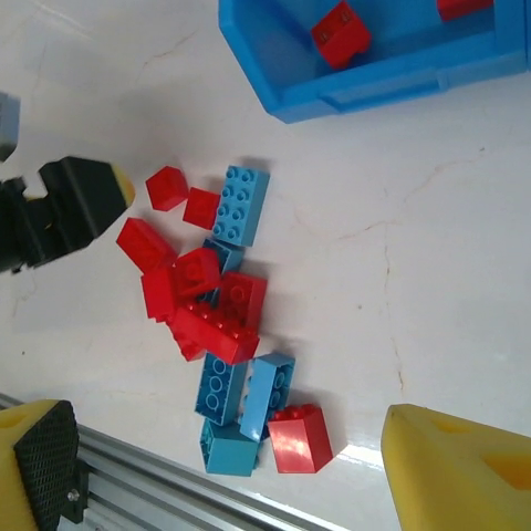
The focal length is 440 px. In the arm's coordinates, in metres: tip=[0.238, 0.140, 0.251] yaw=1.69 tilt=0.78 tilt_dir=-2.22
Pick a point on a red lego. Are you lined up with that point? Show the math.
Red lego: at (298, 428)
Going straight down, the gripper lands at: (437, 330)
Offset right in the image ≈ -0.087 m
Offset up in the image ≈ -0.074 m
Image right, in the arm's axes = (cos(yaw), sin(yaw)) = (cos(1.69), sin(1.69)) = (-0.119, 0.993)
Image up, in the arm's axes = (-sin(yaw), cos(yaw)) = (-0.993, -0.119)
Move = offset right · image right + offset up · image up = -0.087 · (-0.119, 0.993) + (-0.074) · (-0.993, -0.119) = (0.084, -0.078) m
Goal = tip + move = (0.238, 0.140) + (0.084, -0.078) = (0.322, 0.062) m
Distance to move = √(0.084² + (-0.078)²) = 0.115 m
Lined up (within 0.02 m)? 0.115 ≥ 0.02, so no
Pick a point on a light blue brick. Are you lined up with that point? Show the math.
Light blue brick: at (229, 454)
Going straight down, the gripper lands at: (437, 330)
Offset right in the image ≈ -0.151 m
Offset up in the image ≈ -0.108 m
Image right, in the arm's axes = (cos(yaw), sin(yaw)) = (cos(1.69), sin(1.69)) = (-0.119, 0.993)
Image up, in the arm's axes = (-sin(yaw), cos(yaw)) = (-0.993, -0.119)
Move = offset right · image right + offset up · image up = -0.151 · (-0.119, 0.993) + (-0.108) · (-0.993, -0.119) = (0.125, -0.137) m
Goal = tip + move = (0.238, 0.140) + (0.125, -0.137) = (0.363, 0.003) m
Distance to move = √(0.125² + (-0.137)²) = 0.185 m
Lined up (within 0.02 m)? 0.185 ≥ 0.02, so no
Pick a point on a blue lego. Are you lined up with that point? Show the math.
Blue lego: at (269, 384)
Going straight down, the gripper lands at: (437, 330)
Offset right in the image ≈ -0.112 m
Offset up in the image ≈ -0.045 m
Image right, in the arm's axes = (cos(yaw), sin(yaw)) = (cos(1.69), sin(1.69)) = (-0.119, 0.993)
Image up, in the arm's axes = (-sin(yaw), cos(yaw)) = (-0.993, -0.119)
Move = offset right · image right + offset up · image up = -0.112 · (-0.119, 0.993) + (-0.045) · (-0.993, -0.119) = (0.058, -0.106) m
Goal = tip + move = (0.238, 0.140) + (0.058, -0.106) = (0.296, 0.034) m
Distance to move = √(0.058² + (-0.106)²) = 0.121 m
Lined up (within 0.02 m)? 0.121 ≥ 0.02, so no
